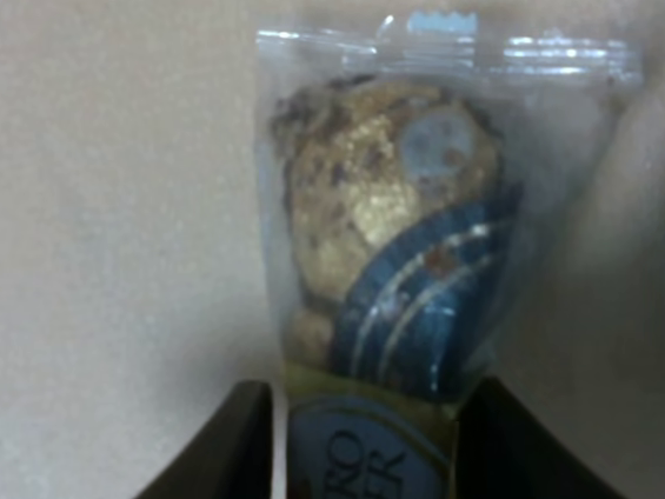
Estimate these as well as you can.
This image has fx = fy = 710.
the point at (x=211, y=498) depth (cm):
8.5
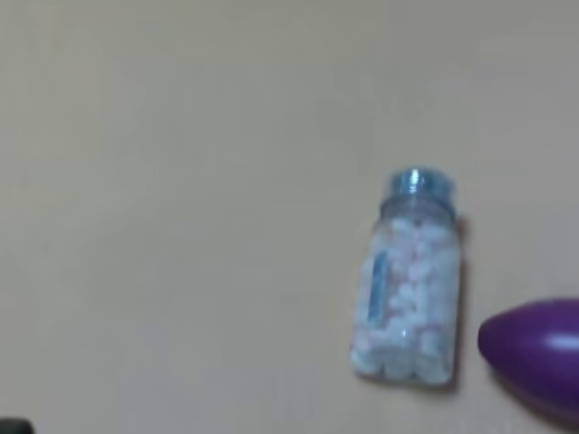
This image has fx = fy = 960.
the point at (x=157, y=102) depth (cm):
46.8
